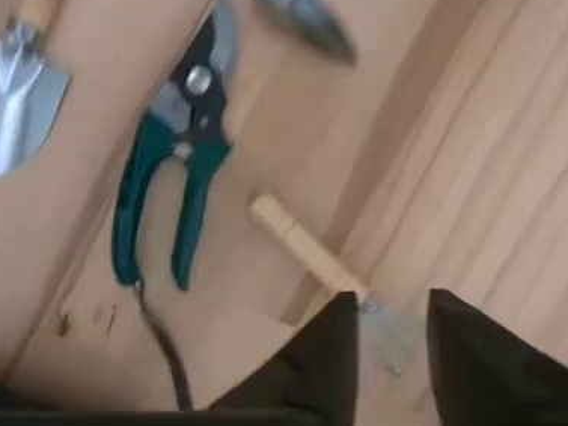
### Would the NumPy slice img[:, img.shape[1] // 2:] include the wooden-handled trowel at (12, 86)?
no

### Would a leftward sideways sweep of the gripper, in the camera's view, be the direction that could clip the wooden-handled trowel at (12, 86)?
yes

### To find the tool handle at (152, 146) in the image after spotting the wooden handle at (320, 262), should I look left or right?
left

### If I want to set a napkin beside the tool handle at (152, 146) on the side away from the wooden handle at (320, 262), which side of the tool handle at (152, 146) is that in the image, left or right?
left

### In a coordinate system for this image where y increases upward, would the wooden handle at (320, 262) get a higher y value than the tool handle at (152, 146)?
no

